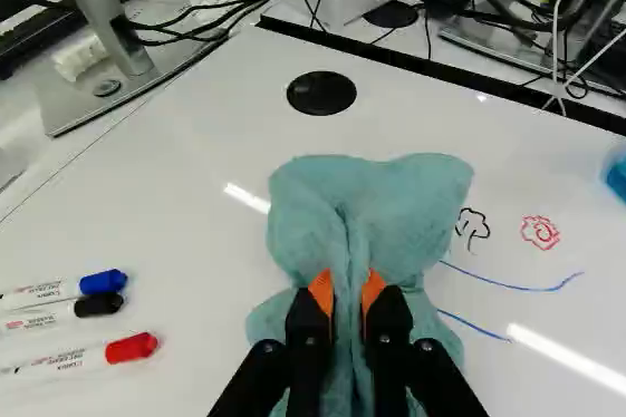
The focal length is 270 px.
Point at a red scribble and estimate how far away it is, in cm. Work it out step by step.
Position in the image: (539, 231)
Edge pixels: (524, 222), (557, 241)
Apparent span = sqrt((557 - 524)^2 + (241 - 222)^2) = 38 px
True span: about 3.4 cm
Depth = focal length * true span / apparent span = 270 * 3.4 / 38 = 24.2 cm
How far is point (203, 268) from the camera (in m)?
0.229
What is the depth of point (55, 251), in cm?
23.6
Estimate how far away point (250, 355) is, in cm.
11.8
